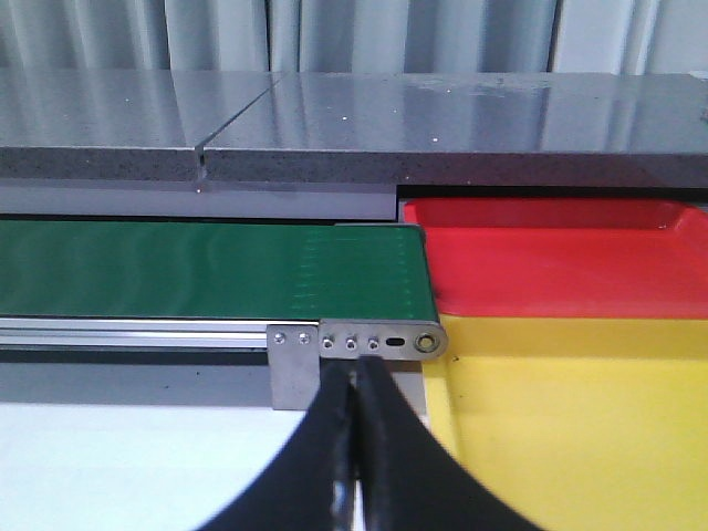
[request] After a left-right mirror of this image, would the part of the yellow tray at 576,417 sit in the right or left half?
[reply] Left.
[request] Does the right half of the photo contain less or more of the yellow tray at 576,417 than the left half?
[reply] More.
